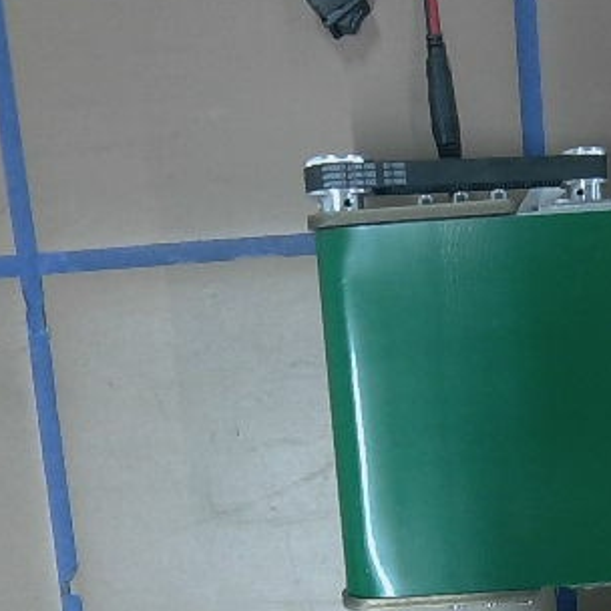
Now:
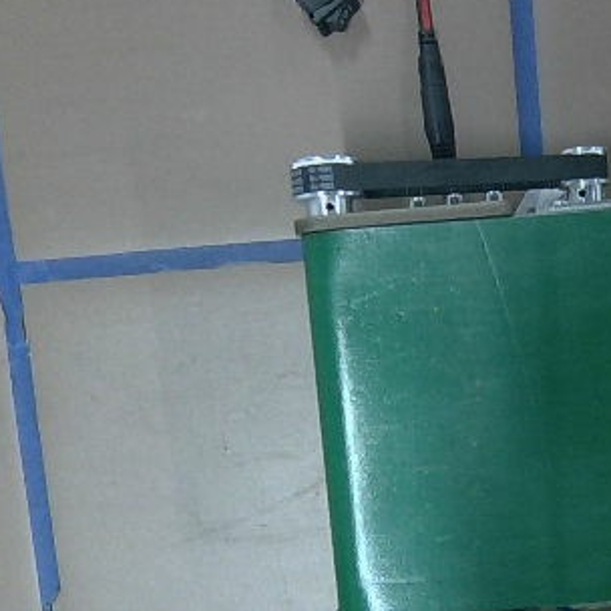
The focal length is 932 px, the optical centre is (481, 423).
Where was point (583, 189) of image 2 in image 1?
[583, 189]
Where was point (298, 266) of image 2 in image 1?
[310, 259]
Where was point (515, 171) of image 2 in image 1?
[518, 171]
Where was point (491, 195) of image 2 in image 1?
[495, 194]
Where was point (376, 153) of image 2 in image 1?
[385, 152]
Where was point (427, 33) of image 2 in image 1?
[434, 36]
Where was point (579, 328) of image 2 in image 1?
[578, 321]
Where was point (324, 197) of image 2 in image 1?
[337, 195]
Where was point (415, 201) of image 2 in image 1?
[423, 199]
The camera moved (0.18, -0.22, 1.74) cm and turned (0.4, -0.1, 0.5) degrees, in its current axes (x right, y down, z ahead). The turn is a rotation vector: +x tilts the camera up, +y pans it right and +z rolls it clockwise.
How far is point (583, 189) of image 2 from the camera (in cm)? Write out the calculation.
Same point in image 1: (583, 189)
Lens distortion: small
Corrected for the turn = (583, 189) rotated by (-0.4, 0.1, -0.5) degrees = (582, 195)
Shift in y = 195 − 189 = 6 px, too small to triangulate
Estimated depth ≈ 37.0 cm
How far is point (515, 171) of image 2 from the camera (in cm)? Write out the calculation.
Same point in image 1: (518, 171)
Lens distortion: small
Corrected for the turn = (518, 171) rotated by (-0.4, 0.1, -0.5) degrees = (517, 178)
Shift in y = 178 − 171 = 7 px, too small to triangulate
Estimated depth ≈ 36.0 cm
